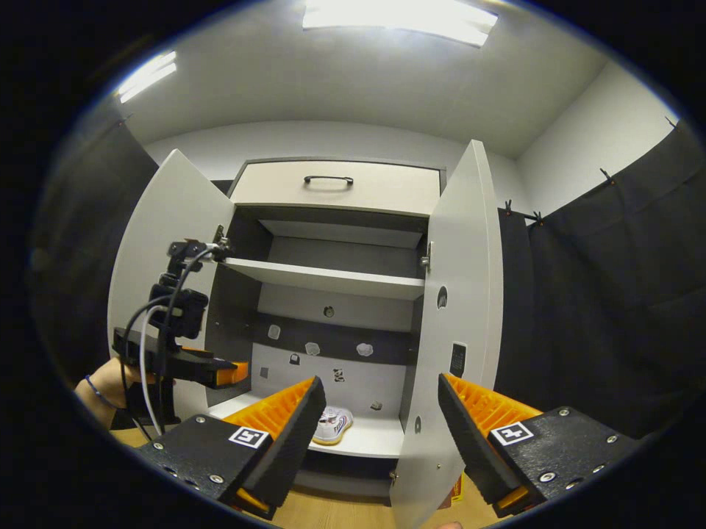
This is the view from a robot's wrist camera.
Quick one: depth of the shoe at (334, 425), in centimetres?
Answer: 40.5 centimetres.
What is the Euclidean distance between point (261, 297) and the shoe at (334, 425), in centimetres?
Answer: 45.9 centimetres.
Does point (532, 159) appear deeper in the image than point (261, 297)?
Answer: Yes.
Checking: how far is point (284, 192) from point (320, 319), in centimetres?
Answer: 40.1 centimetres.
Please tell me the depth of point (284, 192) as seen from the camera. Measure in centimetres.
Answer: 47.8 centimetres.
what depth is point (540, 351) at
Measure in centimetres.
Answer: 65.2 centimetres.
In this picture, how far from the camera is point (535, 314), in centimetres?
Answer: 74.6 centimetres.
